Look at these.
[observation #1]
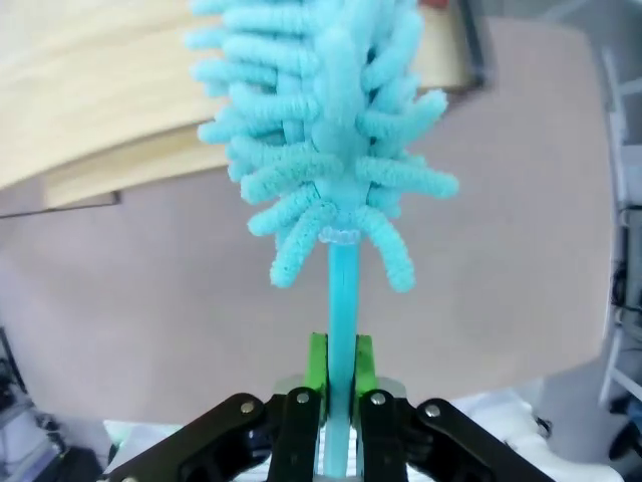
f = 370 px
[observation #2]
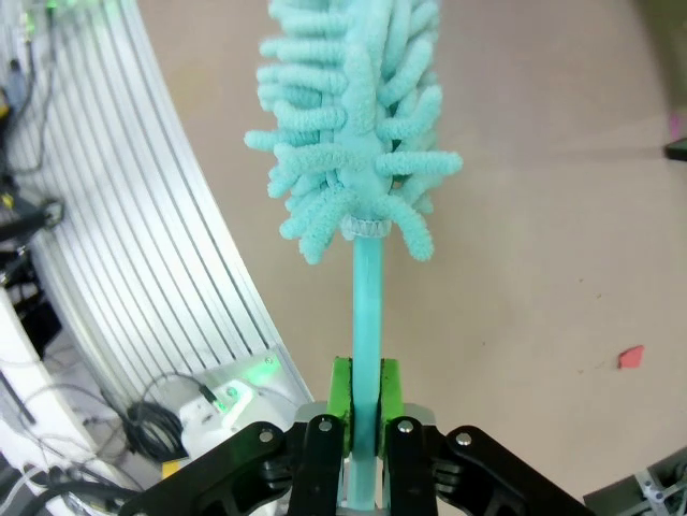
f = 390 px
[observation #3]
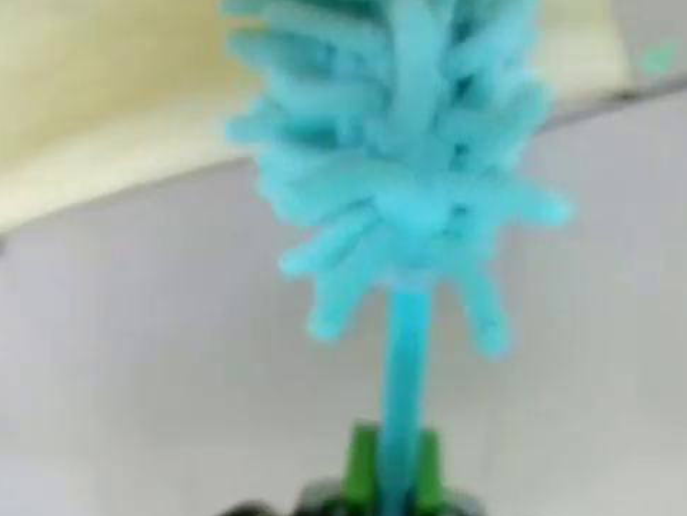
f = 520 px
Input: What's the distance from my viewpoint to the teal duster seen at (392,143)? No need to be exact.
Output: about 13 cm
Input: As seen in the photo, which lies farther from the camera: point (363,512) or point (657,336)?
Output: point (657,336)
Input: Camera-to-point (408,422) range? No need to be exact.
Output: about 13 cm
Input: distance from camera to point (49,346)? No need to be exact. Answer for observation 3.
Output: about 39 cm
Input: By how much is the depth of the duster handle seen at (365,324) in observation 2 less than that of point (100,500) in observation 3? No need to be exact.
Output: 28 cm
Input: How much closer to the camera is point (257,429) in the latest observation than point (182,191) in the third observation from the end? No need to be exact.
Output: 15 cm
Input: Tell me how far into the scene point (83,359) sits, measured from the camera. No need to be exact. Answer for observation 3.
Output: about 38 cm
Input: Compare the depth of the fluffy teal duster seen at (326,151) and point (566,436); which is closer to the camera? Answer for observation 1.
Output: the fluffy teal duster seen at (326,151)
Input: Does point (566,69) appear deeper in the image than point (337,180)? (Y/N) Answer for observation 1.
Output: Y
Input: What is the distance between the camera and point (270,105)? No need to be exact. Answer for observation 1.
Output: about 12 cm
